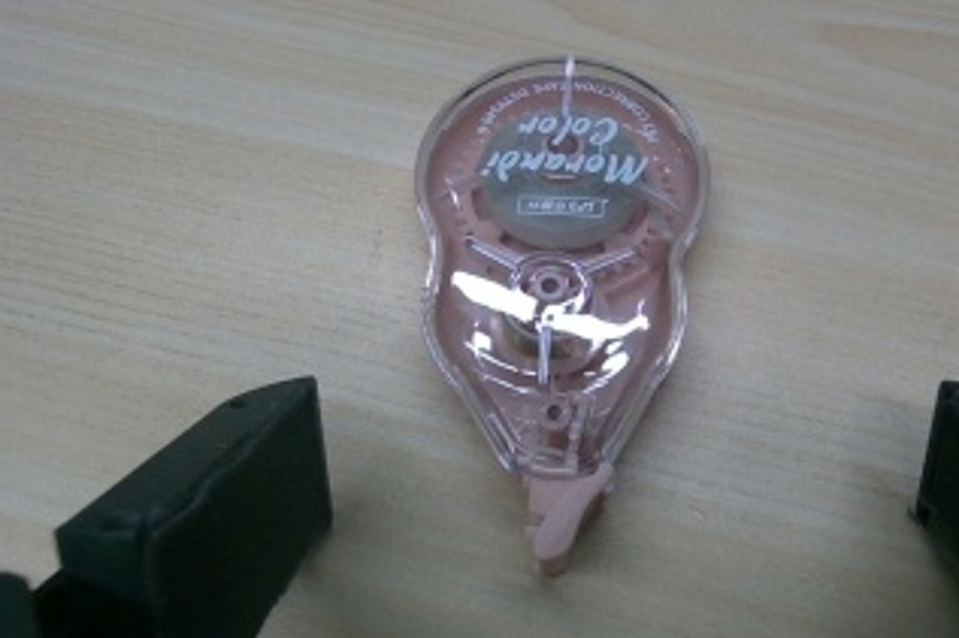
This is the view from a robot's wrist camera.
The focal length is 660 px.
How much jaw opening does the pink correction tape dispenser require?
The pink correction tape dispenser: about 1.7 inches.
